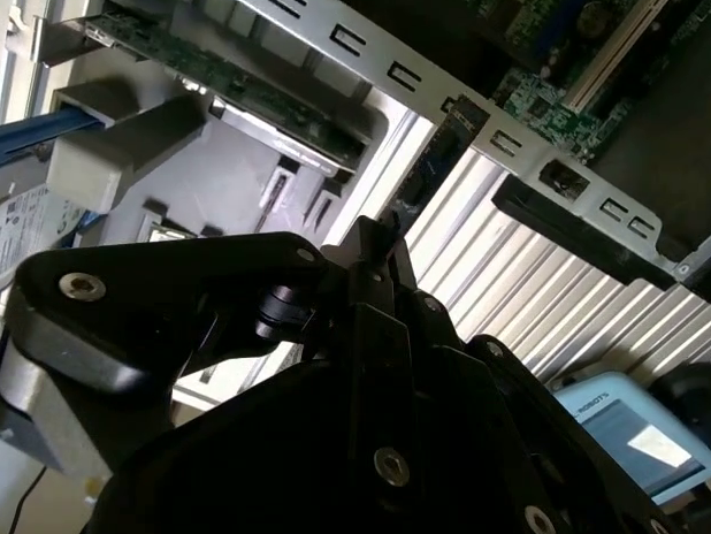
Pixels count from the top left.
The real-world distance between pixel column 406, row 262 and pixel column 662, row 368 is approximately forty-two centimetres.
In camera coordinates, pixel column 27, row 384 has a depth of seven centimetres.
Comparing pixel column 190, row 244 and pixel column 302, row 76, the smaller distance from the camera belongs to pixel column 190, row 244.
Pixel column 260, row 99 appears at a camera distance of twenty-six centimetres.
